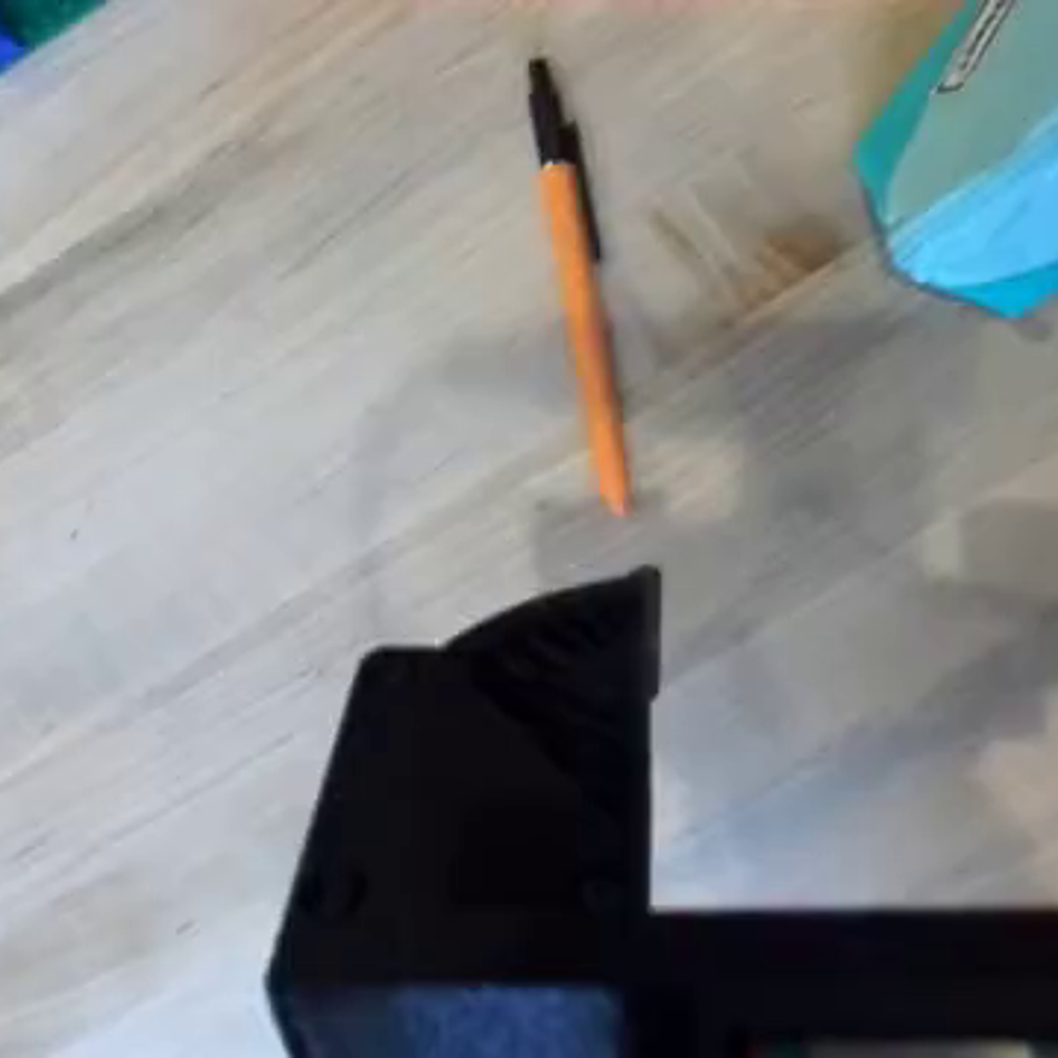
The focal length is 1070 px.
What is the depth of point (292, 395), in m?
0.356
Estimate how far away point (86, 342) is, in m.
0.356
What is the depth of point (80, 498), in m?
0.360
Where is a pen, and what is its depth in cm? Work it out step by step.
Location: (583, 324)
Endpoints: (538, 56), (622, 513)
Apparent size = √((622 − 538)² + (513 − 56)²) = 465 px
True size ≈ 14.8 cm
Depth = focal length × true size / apparent size = 1070 × 14.8 / 465 = 34.1 cm
